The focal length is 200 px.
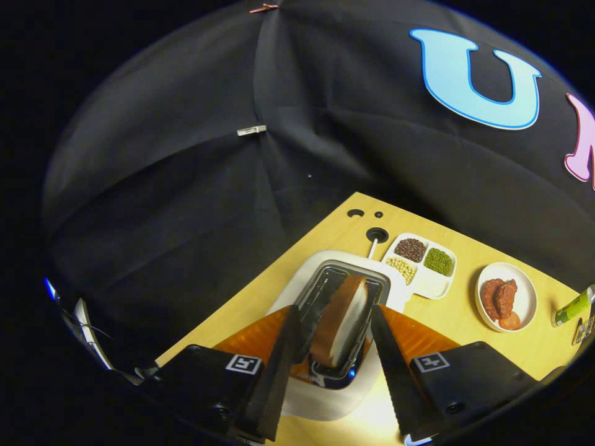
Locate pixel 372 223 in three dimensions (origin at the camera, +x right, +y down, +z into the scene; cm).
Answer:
(18.6, 0.0, 48.1)

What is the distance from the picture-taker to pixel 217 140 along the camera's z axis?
567mm

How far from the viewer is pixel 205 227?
67.2 cm

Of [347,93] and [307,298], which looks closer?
[307,298]

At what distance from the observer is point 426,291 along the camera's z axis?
0.956 feet

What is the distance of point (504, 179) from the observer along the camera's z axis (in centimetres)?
27.3

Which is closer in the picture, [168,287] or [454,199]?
[454,199]

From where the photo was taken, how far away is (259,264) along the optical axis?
0.863 metres

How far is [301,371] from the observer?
0.126 m

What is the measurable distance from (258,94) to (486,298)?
901mm

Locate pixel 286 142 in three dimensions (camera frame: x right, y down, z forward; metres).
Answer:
(-0.049, -0.323, 0.662)

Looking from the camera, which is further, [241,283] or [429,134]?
[241,283]

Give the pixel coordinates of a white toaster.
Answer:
(332, 396)

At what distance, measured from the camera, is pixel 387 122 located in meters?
0.425

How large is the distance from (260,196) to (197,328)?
23.01 inches

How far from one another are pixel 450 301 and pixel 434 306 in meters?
0.039

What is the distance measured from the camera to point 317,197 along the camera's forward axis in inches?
30.24

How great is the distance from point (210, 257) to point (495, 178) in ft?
3.082
